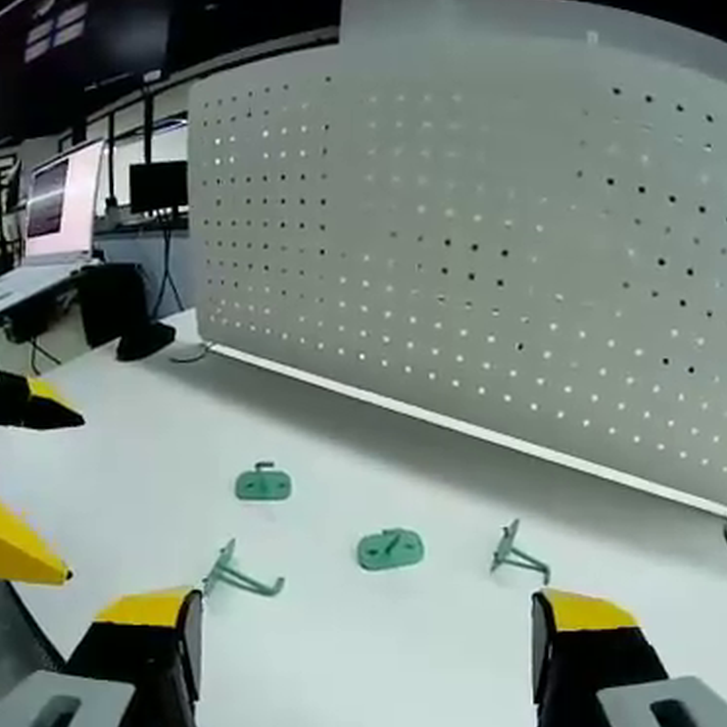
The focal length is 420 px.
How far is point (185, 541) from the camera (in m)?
0.269
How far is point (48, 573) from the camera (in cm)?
12.2
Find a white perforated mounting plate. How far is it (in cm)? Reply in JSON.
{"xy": [559, 243], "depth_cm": 28.3}
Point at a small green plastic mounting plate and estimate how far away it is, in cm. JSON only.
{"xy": [394, 547], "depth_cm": 26.6}
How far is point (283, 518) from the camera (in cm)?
29.6
